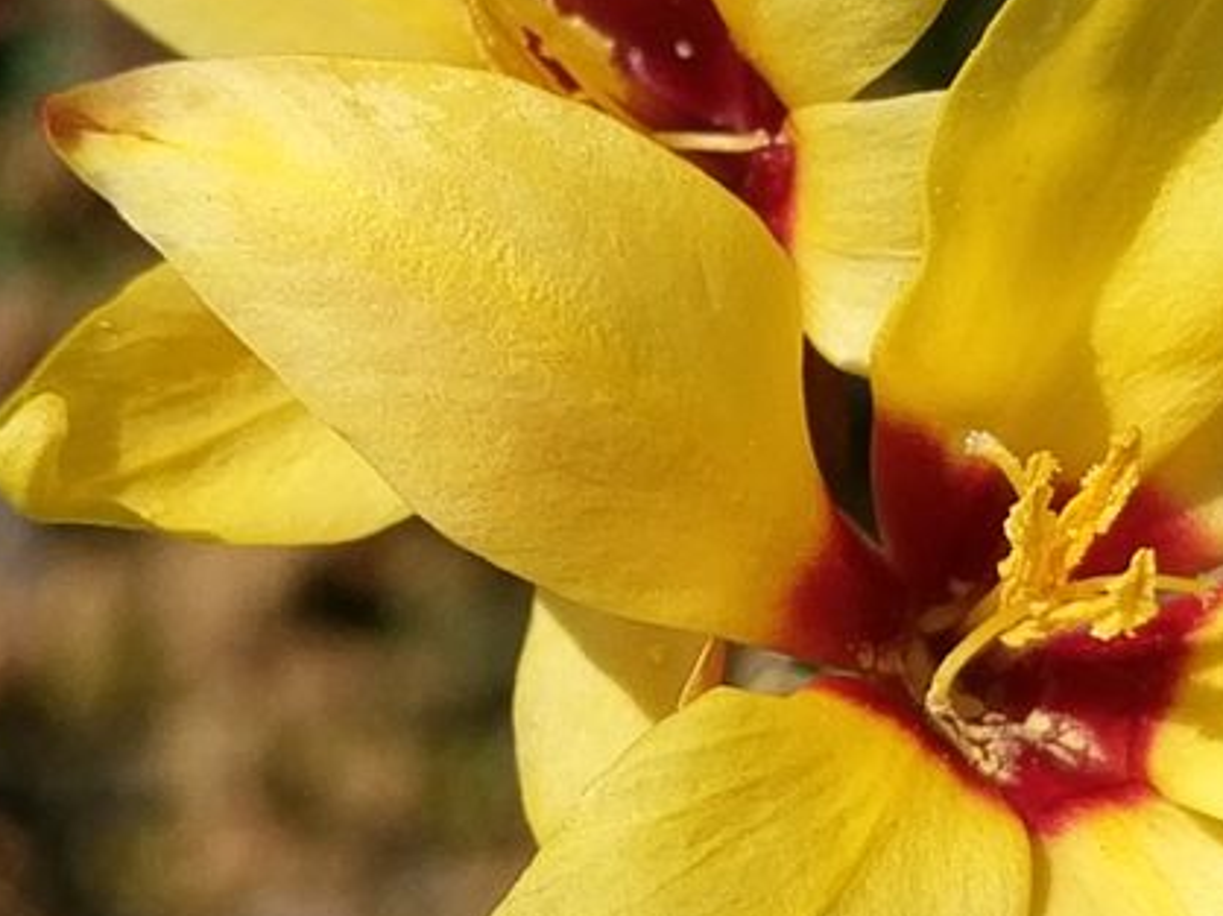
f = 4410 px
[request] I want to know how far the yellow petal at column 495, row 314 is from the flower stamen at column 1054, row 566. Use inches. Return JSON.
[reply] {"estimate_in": 0.7}
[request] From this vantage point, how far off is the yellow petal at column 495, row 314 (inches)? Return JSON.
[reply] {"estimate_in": 4.1}
